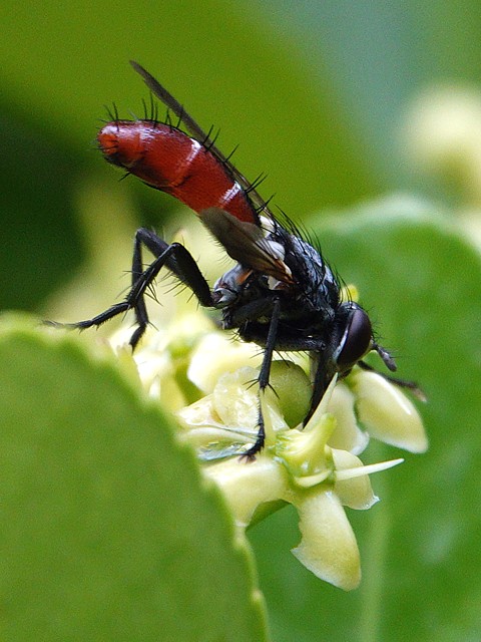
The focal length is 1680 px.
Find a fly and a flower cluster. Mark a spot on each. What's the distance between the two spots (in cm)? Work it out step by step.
Fly: pixel (258, 246), depth ≈ 4.4 cm
Flower cluster: pixel (290, 447), depth ≈ 3.8 cm
Offset in the image plane ≈ 0.5 cm
Depth offset = 4.4 - 3.8 = 0.6 cm
Straight-line distance = √(offset in the image plane² + depth offset²) = √(0.5² + 0.6²) = 0.8 cm
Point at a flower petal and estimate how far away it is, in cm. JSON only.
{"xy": [327, 540], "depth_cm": 3.7}
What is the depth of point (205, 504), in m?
0.031
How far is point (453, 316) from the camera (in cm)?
4.9
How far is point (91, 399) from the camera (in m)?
0.030
